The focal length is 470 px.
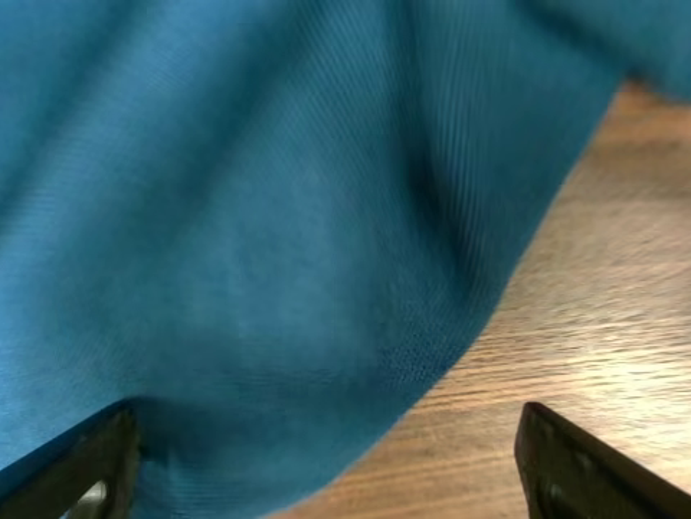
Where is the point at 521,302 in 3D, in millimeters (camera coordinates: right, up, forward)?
(42, -10, 112)

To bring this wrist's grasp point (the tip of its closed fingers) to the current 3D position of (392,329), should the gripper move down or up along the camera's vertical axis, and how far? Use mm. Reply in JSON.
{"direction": "up", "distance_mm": 18}

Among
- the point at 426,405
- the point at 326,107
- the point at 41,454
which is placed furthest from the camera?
the point at 426,405

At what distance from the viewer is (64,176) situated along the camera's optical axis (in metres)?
0.085

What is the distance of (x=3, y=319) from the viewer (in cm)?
8.9

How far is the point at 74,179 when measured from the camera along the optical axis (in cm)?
8.5

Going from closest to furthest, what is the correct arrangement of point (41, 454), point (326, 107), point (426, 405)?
point (41, 454) → point (326, 107) → point (426, 405)

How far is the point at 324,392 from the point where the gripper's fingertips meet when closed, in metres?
0.011

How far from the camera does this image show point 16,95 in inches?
3.17

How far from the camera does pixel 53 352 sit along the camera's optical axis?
93mm

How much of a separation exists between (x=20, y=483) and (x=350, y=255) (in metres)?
0.067

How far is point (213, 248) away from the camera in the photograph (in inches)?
3.73

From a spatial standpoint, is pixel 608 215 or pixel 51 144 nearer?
pixel 51 144

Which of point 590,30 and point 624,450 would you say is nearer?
point 590,30

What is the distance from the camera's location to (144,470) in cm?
10.2

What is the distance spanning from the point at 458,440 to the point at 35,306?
10.2cm

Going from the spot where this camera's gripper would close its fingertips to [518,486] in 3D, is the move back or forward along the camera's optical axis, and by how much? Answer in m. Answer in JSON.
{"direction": "forward", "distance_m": 0.032}

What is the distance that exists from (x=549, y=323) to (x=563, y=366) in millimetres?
13

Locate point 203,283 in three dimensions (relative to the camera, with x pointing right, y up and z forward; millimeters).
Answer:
(-29, -5, 96)

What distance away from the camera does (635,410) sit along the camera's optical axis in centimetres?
12.7

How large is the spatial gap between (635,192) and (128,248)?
11.3cm

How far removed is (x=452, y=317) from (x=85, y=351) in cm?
7.9

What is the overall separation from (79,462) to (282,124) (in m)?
0.068

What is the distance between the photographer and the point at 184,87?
0.085 metres

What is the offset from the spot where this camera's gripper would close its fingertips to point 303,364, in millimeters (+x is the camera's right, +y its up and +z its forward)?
(-6, 11, 7)

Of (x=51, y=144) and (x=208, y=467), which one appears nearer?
(x=51, y=144)

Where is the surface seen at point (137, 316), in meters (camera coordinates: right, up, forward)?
(-0.043, -0.012, 0.095)
